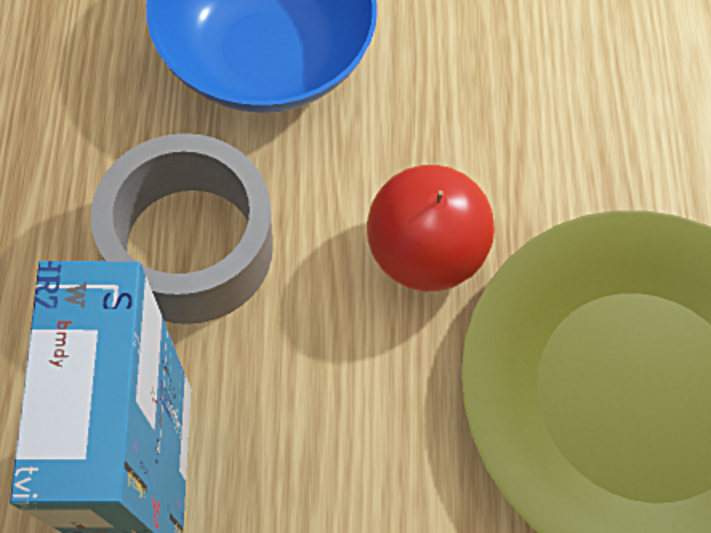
- the point at 393,98 depth: 62 cm
- the box at 103,413 depth from viewpoint: 34 cm
- the plate at 655,399 depth value: 54 cm
- estimated 3D distance, the plate at 655,399 to the box at 103,413: 33 cm
- the bowl at 261,13 distance from viewpoint: 64 cm
- depth of the point at 274,37: 63 cm
- camera proximity the point at 258,68 vs the point at 112,460: The point at 112,460
